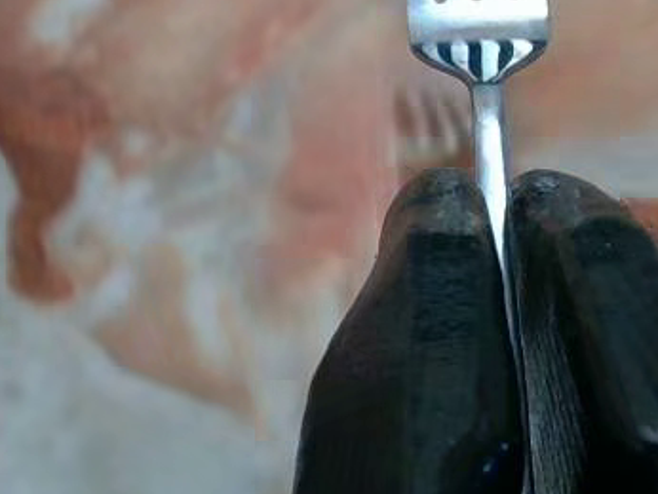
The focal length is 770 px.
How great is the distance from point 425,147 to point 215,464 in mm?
70

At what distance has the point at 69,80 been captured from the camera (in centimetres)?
16.2

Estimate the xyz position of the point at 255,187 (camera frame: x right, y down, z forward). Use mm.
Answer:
(-14, -12, 148)

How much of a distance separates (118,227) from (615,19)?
11.8 cm

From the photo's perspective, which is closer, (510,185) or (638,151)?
(510,185)

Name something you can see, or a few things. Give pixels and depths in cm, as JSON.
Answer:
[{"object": "fork", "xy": [480, 21], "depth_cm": 12.8}]

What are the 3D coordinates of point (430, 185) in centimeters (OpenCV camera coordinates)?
(1.4, -0.9, 10.7)

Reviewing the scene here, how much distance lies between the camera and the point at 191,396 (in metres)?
0.125

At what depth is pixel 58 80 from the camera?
16.2 cm

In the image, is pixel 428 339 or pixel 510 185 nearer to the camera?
pixel 428 339

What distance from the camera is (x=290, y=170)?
15.0 centimetres

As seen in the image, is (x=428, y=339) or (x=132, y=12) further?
(x=132, y=12)

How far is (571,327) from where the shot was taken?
65 millimetres

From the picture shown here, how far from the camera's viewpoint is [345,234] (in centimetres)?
14.0

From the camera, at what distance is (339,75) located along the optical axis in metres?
0.163

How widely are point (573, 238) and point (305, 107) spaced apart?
9.7 cm

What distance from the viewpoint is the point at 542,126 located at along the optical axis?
150 mm
